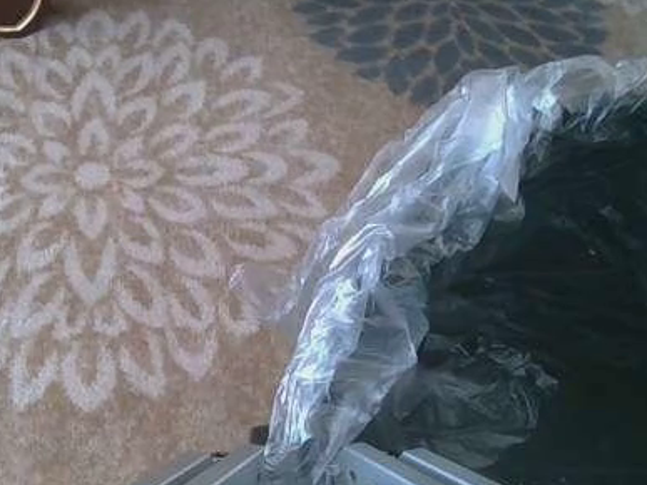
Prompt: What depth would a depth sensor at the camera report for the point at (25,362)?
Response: Roughly 0.479 metres

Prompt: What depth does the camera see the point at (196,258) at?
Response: Roughly 0.555 metres

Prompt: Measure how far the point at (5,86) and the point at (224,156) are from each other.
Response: Roughly 0.228 metres

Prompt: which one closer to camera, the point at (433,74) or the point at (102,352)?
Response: The point at (102,352)

